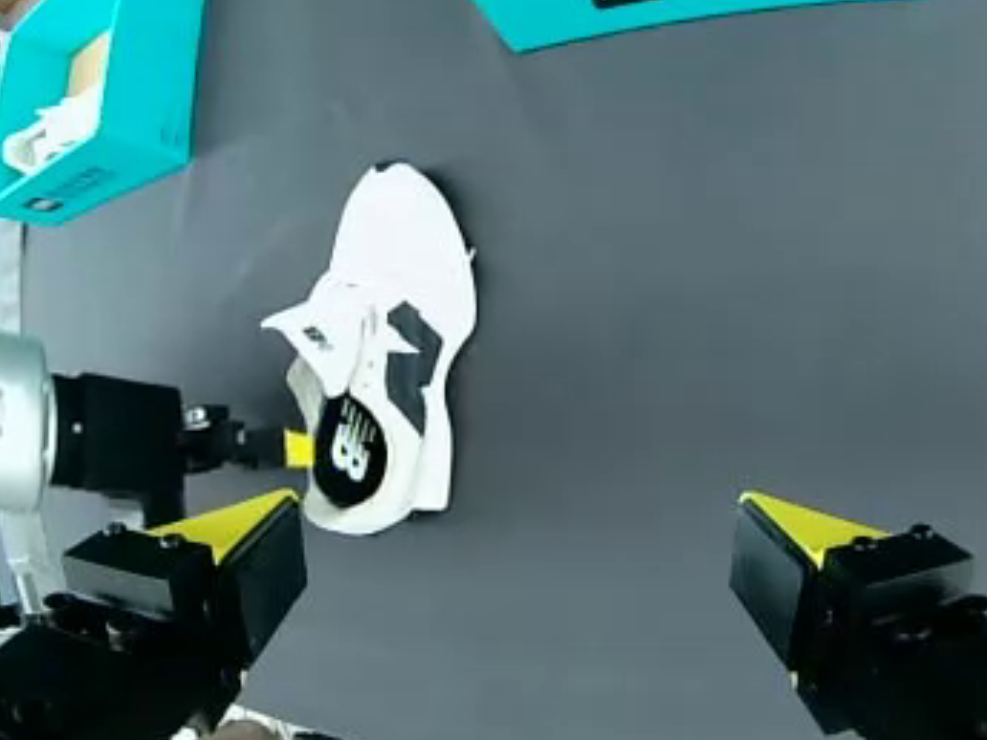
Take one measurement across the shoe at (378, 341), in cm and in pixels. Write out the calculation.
Physical span: about 24.7 cm
Edge pixels: (348, 200), (414, 508)
Span in the image = sqrt((414 - 348)^2 + (508 - 200)^2) = 315 px
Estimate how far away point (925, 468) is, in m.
0.361
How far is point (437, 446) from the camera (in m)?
0.450
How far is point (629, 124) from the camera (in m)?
0.454
